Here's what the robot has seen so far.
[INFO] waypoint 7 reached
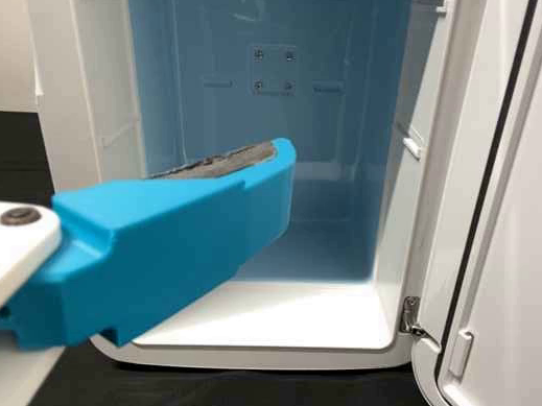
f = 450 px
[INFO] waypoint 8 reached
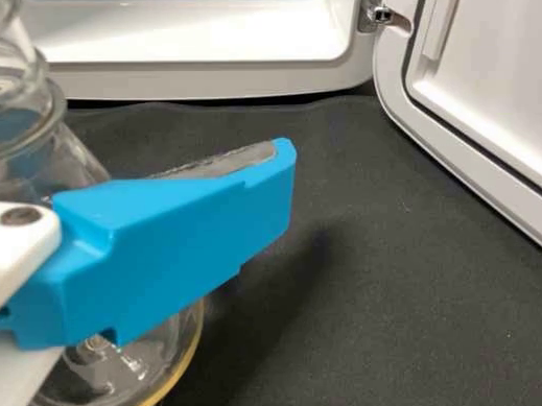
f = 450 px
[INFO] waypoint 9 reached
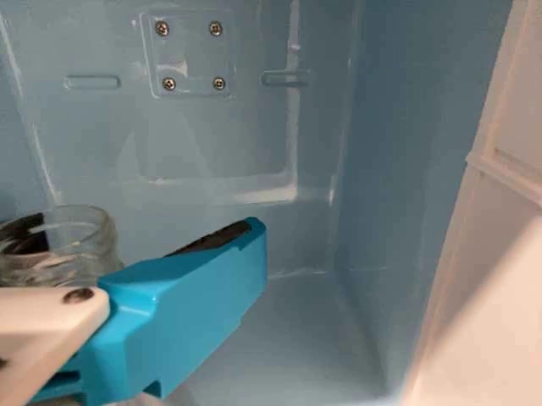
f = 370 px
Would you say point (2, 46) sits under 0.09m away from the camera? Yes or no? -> No
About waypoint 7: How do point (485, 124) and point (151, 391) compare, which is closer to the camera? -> Looking at point (485, 124) and point (151, 391), the camera sits closer to point (485, 124).
